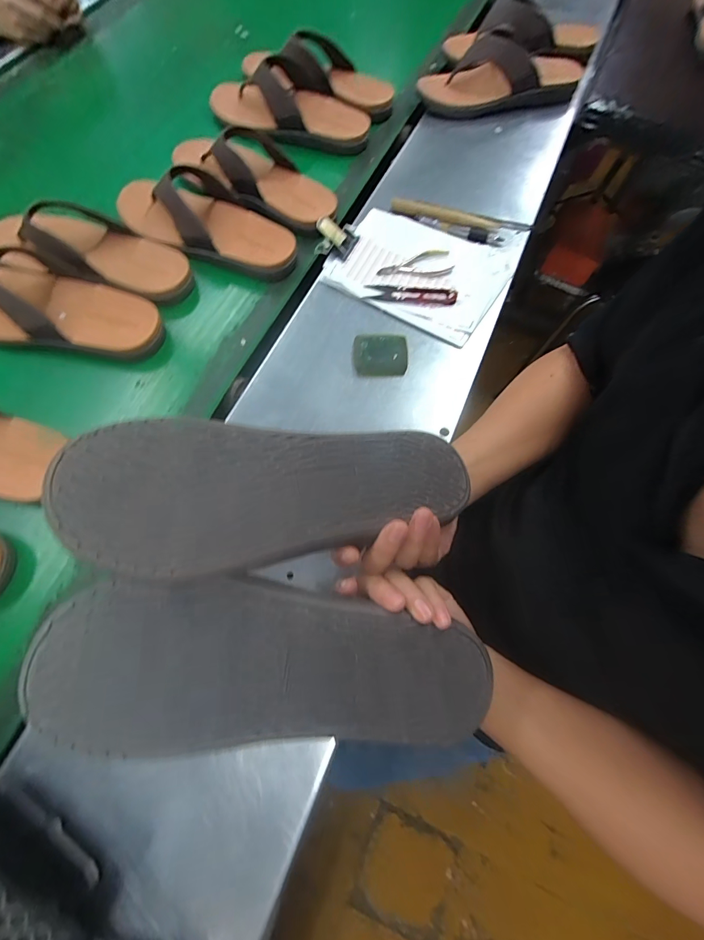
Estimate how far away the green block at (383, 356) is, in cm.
46.5
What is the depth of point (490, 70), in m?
0.61
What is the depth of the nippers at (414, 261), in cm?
51.3
